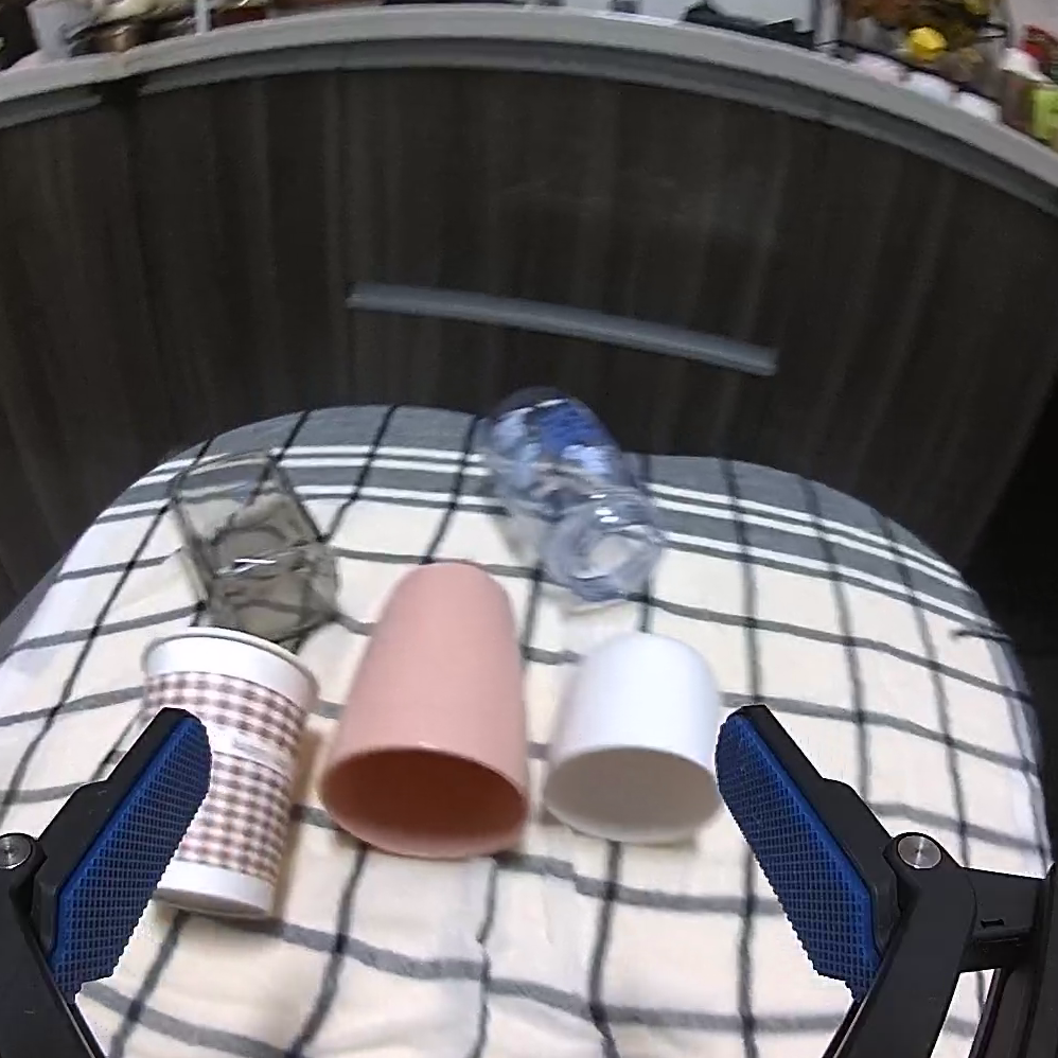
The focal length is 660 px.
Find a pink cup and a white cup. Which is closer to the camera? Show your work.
Pink cup: pixel (426, 772), depth ≈ 23.7 cm
White cup: pixel (632, 772), depth ≈ 20.7 cm
Depths: 20.7 < 23.7
Answer: white cup
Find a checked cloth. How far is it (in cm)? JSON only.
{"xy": [572, 1006], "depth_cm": 18.0}
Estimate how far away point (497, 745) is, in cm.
19.9
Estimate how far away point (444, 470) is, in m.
0.426
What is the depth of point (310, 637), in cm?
31.1
